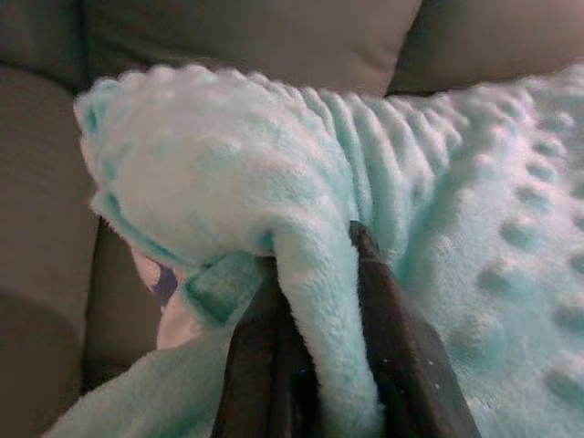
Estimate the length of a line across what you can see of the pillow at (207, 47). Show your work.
True size ~ 49.9 cm
Edges: (88, 47), (400, 47)
Size in the image = 400 - 88 = 312 px
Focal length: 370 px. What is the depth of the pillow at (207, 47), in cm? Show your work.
Distance = focal length * true size / size in the image = 370 * 49.9 / 312 = 59.2 cm
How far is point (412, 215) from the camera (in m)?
0.11
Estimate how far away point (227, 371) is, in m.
0.06
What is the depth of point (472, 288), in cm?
9.4
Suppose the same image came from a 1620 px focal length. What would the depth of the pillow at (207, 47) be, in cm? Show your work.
Distance = focal length * true size / size in the image = 1620 * 49.9 / 312 = 259.1 cm
